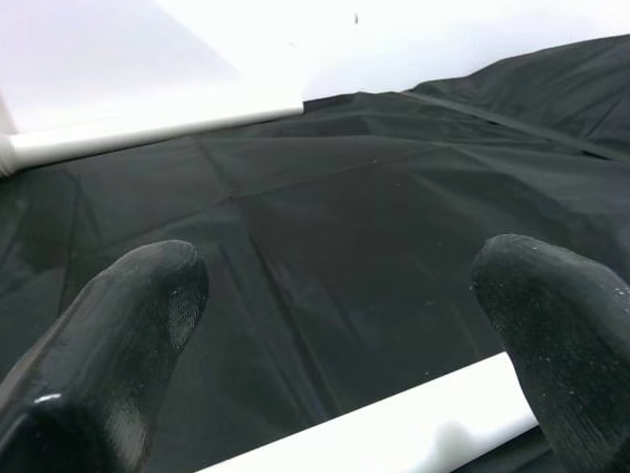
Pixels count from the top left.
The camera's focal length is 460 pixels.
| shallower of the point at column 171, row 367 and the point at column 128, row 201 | point at column 171, row 367 |
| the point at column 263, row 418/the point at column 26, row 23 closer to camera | point at column 263, row 418 |
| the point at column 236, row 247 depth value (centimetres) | 32 |
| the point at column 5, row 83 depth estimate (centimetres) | 51 |
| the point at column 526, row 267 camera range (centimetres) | 8 |
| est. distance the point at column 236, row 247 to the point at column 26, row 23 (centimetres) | 40 |
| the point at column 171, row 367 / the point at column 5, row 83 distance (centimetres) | 58 |
